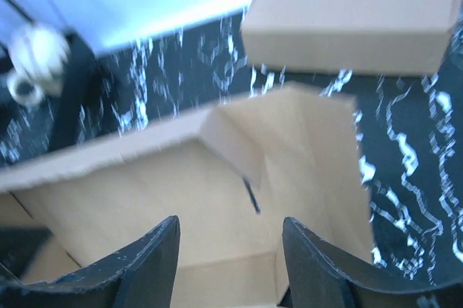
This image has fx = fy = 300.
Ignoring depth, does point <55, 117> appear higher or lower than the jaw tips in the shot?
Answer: higher
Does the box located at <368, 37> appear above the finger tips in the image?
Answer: yes
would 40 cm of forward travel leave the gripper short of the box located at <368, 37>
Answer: no
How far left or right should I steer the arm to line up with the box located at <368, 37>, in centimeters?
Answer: 16.7 cm to the right
